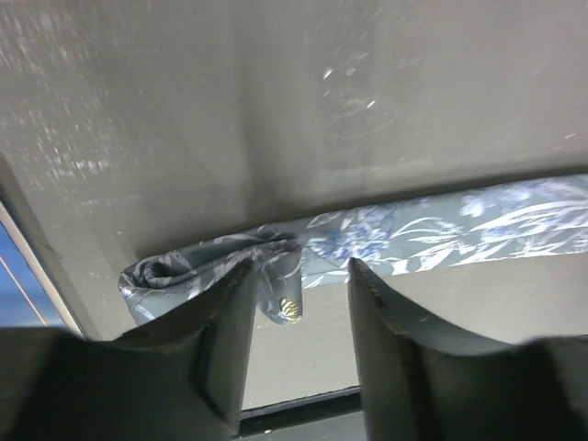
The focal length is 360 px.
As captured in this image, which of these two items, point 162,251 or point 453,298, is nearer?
point 162,251

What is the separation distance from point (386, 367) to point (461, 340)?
2.1 cm

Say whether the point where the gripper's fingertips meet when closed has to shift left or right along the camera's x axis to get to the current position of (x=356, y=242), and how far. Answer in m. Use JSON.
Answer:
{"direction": "right", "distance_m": 0.025}

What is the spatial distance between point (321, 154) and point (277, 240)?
0.040 meters

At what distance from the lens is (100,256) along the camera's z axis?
0.499 feet

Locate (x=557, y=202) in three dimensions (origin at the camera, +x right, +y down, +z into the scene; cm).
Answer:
(12.6, -0.9, 17.4)

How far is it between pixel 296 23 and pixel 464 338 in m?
0.103

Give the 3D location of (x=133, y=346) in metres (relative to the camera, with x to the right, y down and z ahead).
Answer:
(-0.029, 0.022, 0.062)

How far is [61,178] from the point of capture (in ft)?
0.422

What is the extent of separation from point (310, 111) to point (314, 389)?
0.669ft

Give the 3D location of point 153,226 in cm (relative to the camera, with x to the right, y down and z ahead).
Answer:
(-6.0, 0.2, 14.9)

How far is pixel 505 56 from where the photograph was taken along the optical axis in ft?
0.445

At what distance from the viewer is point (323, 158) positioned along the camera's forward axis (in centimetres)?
14.6

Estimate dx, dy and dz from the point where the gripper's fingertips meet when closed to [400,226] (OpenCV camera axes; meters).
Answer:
(0.044, -0.017, 0.011)

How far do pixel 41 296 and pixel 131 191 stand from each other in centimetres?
6.0

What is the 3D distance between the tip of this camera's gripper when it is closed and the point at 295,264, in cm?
0.4

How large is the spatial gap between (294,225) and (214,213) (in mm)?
34

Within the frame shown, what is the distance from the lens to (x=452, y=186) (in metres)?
0.168

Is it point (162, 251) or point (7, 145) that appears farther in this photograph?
point (162, 251)

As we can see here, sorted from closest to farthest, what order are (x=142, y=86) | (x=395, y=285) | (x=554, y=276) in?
(x=142, y=86)
(x=395, y=285)
(x=554, y=276)

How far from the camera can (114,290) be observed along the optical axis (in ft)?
0.540

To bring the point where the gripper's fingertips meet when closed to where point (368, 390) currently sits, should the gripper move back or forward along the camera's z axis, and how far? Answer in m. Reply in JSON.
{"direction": "back", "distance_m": 0.045}

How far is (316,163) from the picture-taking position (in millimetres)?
146

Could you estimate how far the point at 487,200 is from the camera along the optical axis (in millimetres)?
164

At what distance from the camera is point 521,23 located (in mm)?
130

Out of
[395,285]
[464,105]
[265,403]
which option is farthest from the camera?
[265,403]

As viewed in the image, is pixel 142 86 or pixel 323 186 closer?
pixel 142 86
